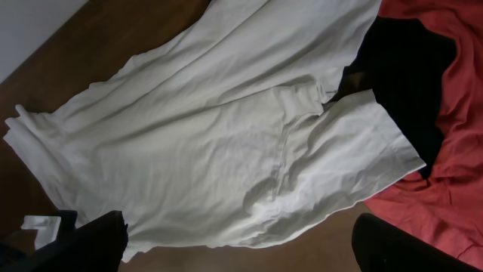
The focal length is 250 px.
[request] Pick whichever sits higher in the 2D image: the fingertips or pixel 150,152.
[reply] Pixel 150,152
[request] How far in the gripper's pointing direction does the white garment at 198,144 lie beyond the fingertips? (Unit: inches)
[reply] 11.2 in
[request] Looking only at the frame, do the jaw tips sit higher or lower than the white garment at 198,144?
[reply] Lower
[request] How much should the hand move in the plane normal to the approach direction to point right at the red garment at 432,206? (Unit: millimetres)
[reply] Right: 242 mm and down: 137 mm
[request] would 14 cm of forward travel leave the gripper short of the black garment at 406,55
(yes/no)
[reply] Yes
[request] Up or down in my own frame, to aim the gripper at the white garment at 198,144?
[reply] Down
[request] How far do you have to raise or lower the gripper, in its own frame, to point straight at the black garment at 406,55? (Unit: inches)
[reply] Up: 1.5 in
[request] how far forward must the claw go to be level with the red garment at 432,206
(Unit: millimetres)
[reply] 171 mm
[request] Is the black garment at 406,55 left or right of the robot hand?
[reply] Right
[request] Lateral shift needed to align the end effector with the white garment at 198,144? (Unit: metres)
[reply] Left: 0.068 m
